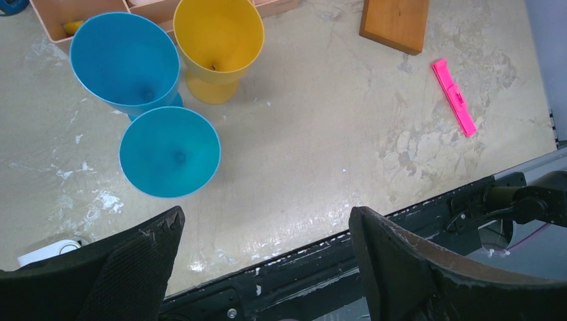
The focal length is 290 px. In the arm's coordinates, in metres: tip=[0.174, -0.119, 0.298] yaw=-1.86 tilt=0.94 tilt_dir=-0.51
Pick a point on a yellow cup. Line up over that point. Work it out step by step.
Yellow cup: pixel (217, 25)
Where the gripper would land: (225, 193)
Gap right in the image ≈ -0.024 m
Gap up in the image ≈ 0.191 m
Image right, in the arm's axes = (cos(yaw), sin(yaw)) = (cos(-1.86), sin(-1.86)) = (-0.285, -0.958)
Image up, in the arm's axes = (-sin(yaw), cos(yaw)) = (0.958, -0.285)
Move = gap right × image right + gap up × image up = -0.024 × (-0.285, -0.958) + 0.191 × (0.958, -0.285) = (0.190, -0.031) m
New position = tip + move = (0.174, -0.119) + (0.190, -0.031) = (0.364, -0.150) m
Distance to move = √(0.190² + (-0.031)²) = 0.193 m
Lined up to begin with (within 0.02 m)? 0.193 ≥ 0.02, so no
